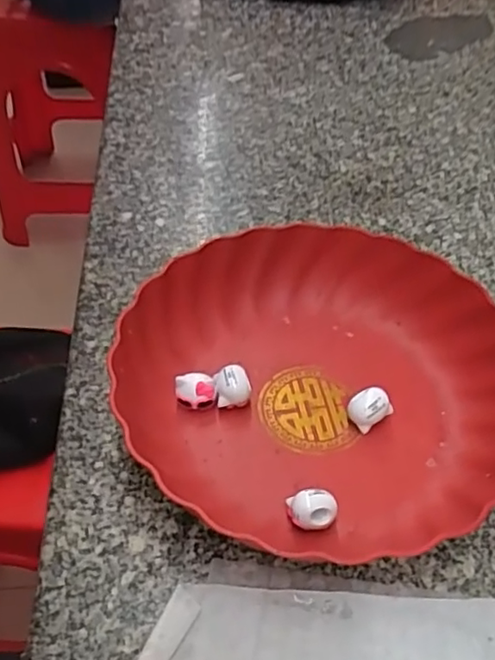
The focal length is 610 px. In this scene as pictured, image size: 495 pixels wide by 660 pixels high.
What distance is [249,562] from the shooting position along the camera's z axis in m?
0.320

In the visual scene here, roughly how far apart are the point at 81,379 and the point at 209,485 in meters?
0.120

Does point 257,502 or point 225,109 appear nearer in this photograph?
point 257,502

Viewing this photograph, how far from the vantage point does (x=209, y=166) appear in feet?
1.955

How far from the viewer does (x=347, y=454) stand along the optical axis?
37.2cm

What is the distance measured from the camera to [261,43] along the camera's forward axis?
77.8 cm

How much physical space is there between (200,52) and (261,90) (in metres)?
0.105

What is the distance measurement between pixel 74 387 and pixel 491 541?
0.276 metres

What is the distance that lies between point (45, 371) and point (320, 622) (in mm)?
456

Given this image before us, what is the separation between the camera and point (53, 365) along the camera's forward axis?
657mm

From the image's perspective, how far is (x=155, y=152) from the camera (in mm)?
606

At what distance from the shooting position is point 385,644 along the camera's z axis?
0.288m

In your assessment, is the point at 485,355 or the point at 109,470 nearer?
the point at 109,470

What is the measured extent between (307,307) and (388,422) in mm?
112

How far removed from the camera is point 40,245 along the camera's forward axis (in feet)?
6.168

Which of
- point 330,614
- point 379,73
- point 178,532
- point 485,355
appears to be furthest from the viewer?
point 379,73

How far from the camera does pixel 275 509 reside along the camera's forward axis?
1.108 feet

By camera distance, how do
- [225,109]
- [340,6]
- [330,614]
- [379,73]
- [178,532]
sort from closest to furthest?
[330,614] < [178,532] < [225,109] < [379,73] < [340,6]

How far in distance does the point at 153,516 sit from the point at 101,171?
0.349m

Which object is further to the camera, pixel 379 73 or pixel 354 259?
pixel 379 73

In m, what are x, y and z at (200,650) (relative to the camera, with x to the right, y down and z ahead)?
(-0.024, 0.162, 0.283)

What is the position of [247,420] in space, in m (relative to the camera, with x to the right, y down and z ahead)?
(0.000, 0.060, 0.388)

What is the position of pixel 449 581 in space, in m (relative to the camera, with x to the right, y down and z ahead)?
(0.112, 0.139, 0.318)
